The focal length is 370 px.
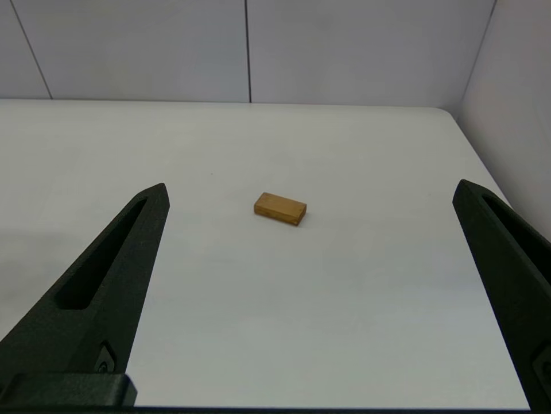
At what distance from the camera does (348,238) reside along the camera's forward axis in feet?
1.399

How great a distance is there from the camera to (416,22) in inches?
23.73

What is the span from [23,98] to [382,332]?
2.604 feet

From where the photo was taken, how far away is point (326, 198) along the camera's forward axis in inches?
19.06

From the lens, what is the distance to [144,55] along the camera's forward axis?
66.3 cm

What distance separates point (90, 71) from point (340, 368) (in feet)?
2.207

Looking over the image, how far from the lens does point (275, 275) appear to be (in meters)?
0.385

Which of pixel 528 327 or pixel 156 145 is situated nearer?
pixel 528 327

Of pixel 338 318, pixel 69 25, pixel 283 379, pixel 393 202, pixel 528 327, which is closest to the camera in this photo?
pixel 528 327

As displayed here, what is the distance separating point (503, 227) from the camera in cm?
9.8

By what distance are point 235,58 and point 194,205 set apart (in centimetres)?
31.8

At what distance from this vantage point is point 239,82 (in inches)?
26.93

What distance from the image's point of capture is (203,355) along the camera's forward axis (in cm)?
31.7

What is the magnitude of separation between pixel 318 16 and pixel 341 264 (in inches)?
16.81

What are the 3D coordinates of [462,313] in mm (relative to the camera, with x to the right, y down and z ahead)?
(176, 100, 346)

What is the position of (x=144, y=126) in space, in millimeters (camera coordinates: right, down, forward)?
(-230, -141, 652)

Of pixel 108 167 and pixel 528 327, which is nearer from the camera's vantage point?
pixel 528 327
